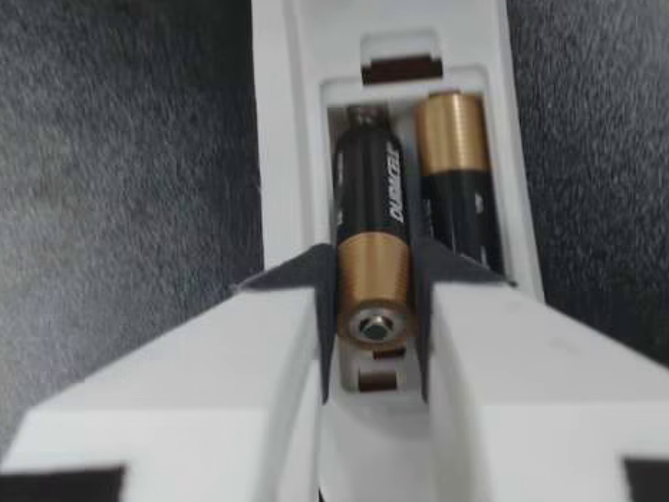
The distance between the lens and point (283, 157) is 19.6 centimeters.
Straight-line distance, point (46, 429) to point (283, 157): 13.3 centimeters.
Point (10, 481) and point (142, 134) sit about 14.9 centimeters from each other.
